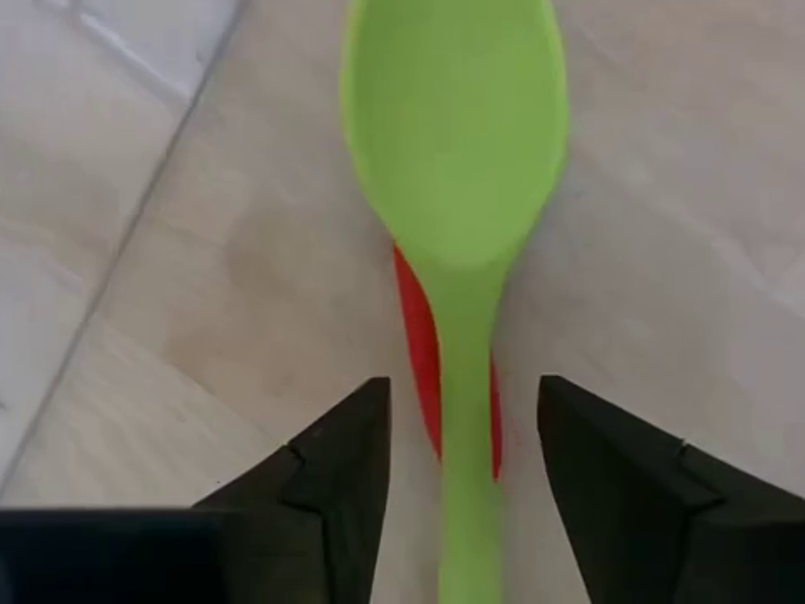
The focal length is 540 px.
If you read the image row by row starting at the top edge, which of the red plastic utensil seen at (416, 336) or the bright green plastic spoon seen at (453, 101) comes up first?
the bright green plastic spoon
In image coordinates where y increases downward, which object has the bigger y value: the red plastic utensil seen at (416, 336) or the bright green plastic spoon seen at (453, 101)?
the red plastic utensil
